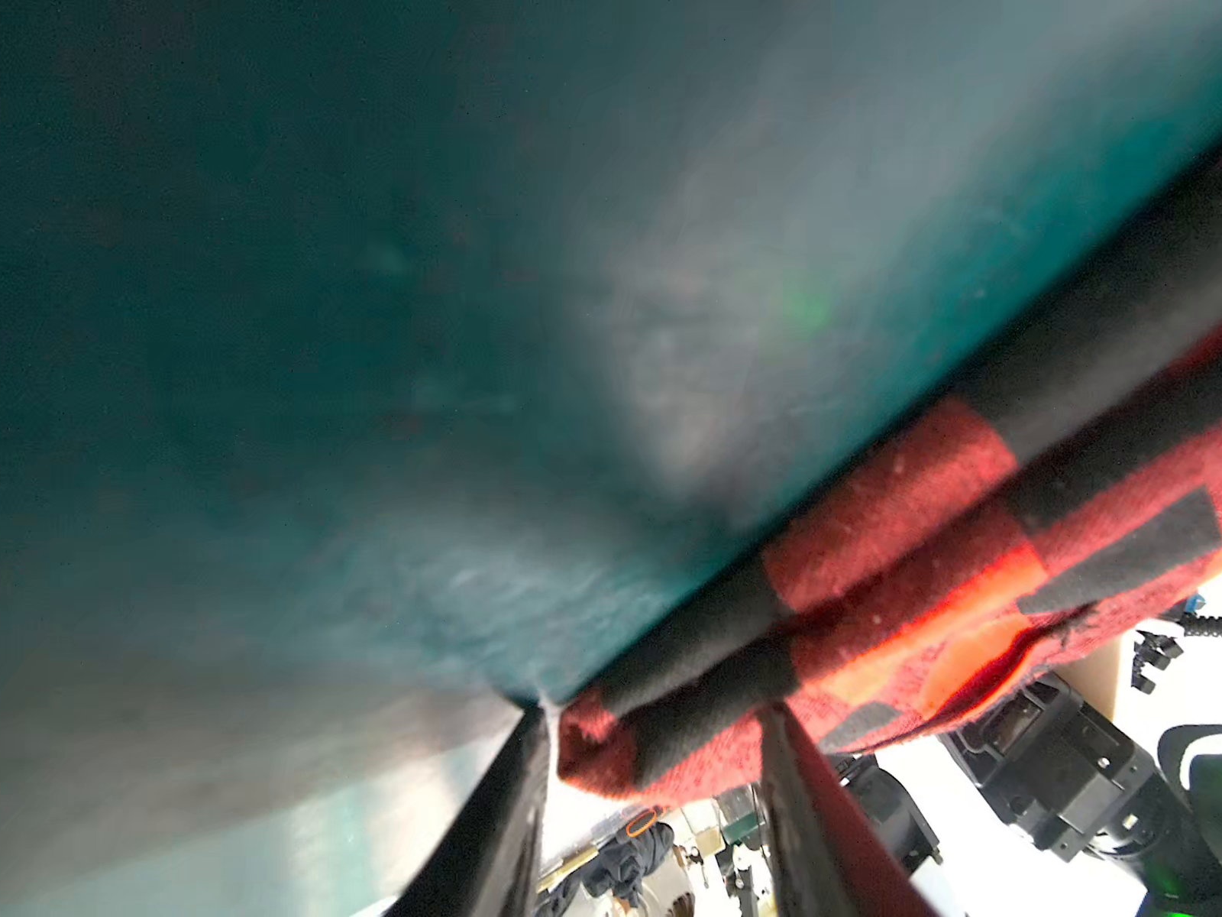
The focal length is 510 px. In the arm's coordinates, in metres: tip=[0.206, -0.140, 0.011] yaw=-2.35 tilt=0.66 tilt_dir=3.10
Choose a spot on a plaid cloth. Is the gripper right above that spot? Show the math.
Plaid cloth: pixel (1131, 504)
Spot straight below the gripper: (637, 710)
Gap right in the picture: about 0.065 m
Gap up in the picture: about 0.048 m
Picture right, in the arm's axes = (cos(yaw), sin(yaw)) = (cos(-2.35), sin(-2.35)) = (-0.703, -0.711)
Picture up, in the arm's axes = (-sin(yaw), cos(yaw)) = (0.711, -0.703)
Move = gap right * picture right + gap up * picture up = 0.065 * (-0.703, -0.711) + 0.048 * (0.711, -0.703) = (-0.012, -0.080) m
Goal = tip + move = (0.206, -0.140) + (-0.012, -0.080) = (0.194, -0.220) m
Distance to move = sqrt((-0.012)^2 + (-0.080)^2) = 0.081 m
Lined up (within 0.02 m)? 0.081 >= 0.02, so no
